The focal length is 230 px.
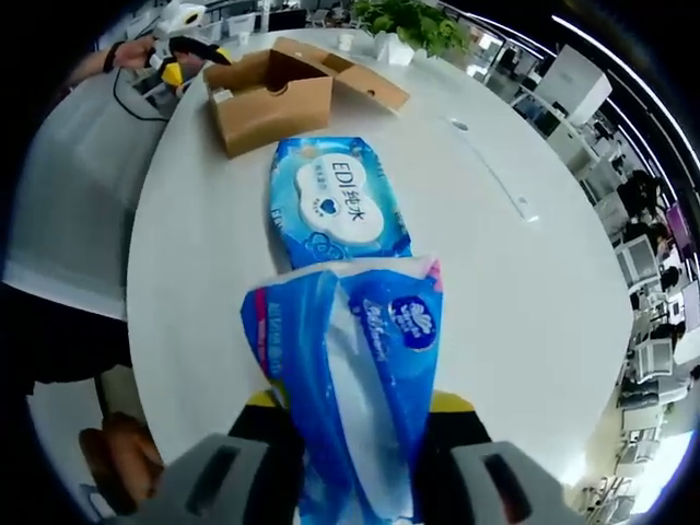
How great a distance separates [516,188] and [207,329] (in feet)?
1.679

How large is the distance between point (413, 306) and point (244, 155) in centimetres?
30.1

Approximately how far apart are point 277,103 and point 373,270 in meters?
0.271

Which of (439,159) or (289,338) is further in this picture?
(439,159)

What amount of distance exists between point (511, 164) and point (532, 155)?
0.196 m

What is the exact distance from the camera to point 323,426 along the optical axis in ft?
0.202

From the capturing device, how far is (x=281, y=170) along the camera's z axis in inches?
7.76

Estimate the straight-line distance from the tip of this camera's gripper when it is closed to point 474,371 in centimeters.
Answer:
13.2

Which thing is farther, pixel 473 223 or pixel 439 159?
pixel 439 159

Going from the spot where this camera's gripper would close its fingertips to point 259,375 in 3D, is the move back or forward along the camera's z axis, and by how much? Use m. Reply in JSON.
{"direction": "forward", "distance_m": 0.040}

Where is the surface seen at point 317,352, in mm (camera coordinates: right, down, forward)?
(-14, 23, 71)

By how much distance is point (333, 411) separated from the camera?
0.210ft

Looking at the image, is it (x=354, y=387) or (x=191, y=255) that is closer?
(x=354, y=387)

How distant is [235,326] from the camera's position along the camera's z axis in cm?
17.8

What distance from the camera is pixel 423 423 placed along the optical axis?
2.61 inches

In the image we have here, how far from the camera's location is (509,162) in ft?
1.221

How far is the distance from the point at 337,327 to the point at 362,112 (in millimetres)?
405

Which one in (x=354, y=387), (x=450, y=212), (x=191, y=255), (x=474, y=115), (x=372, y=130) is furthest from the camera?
(x=474, y=115)

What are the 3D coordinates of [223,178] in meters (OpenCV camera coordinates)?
(-0.170, -0.128, 0.231)

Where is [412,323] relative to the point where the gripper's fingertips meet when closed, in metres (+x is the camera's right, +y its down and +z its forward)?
(0.007, -0.040, -0.049)

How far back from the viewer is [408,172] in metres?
0.283

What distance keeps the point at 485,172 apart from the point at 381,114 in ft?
0.695

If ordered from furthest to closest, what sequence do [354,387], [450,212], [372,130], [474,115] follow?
[474,115] > [372,130] > [450,212] > [354,387]

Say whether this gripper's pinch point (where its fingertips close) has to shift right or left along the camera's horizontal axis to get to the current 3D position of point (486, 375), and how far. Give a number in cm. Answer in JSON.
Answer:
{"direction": "right", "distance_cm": 12.1}

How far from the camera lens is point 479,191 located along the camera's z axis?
0.301 meters

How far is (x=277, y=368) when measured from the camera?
7.4 cm

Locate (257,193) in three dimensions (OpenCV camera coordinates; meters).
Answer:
(-0.116, -0.100, 0.230)
